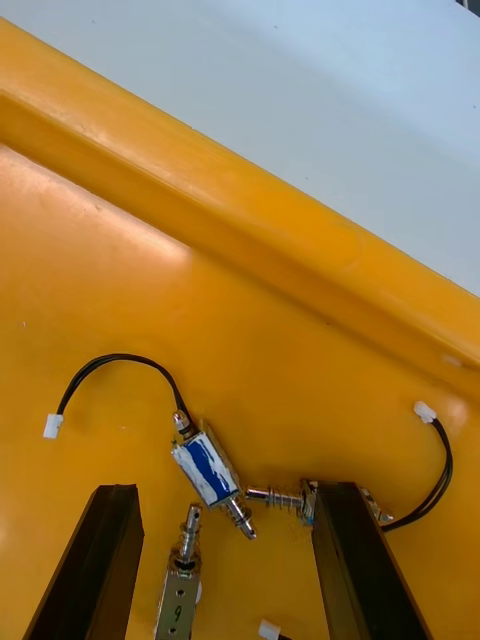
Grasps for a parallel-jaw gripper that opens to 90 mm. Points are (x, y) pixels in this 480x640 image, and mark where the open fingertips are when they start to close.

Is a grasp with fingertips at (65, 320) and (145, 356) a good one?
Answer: No

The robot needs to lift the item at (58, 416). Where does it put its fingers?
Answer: [[46, 370], [110, 407]]

